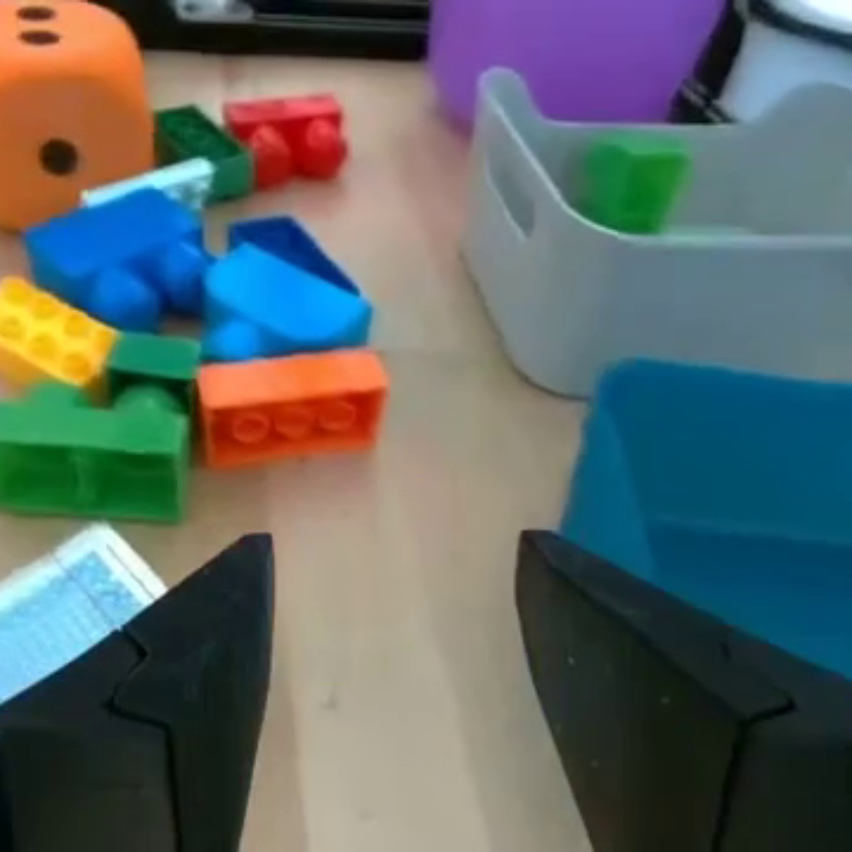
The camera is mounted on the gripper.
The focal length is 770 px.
The orange brick at column 292, row 405 is at a depth of 10 inches.
